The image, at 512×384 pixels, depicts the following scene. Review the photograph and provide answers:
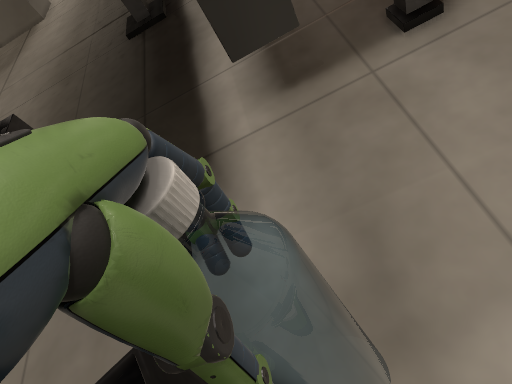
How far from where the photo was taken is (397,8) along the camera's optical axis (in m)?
1.066

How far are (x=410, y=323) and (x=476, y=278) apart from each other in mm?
142

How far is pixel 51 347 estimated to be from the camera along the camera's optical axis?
3.119ft

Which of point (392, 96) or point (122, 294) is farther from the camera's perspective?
point (392, 96)

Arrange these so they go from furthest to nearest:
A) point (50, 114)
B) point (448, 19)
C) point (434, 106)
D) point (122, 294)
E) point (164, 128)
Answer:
point (50, 114), point (164, 128), point (448, 19), point (434, 106), point (122, 294)

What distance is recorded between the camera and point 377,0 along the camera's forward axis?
118.0 cm

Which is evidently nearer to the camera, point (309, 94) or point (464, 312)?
point (464, 312)

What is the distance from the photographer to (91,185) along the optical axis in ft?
0.267

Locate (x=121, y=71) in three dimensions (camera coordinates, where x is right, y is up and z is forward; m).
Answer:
(-0.679, 0.608, 1.749)

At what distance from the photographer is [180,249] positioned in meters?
0.094

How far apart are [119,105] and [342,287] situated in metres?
1.299

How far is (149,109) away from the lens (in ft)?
4.681

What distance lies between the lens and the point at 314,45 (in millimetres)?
1192

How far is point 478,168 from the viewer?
0.724 m

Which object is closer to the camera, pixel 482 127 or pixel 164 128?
pixel 482 127

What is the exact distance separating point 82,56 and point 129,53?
19.21 inches

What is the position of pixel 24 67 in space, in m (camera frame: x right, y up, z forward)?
(-1.670, 0.898, 2.499)

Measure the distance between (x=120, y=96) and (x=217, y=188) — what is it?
1.602 meters

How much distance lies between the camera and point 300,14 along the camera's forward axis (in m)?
1.336

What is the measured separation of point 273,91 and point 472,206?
69.4cm

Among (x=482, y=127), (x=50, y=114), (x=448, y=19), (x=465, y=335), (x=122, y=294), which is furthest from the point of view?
(x=50, y=114)

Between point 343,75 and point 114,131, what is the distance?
3.445ft

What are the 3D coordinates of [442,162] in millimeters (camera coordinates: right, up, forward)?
(412, 65, 765)
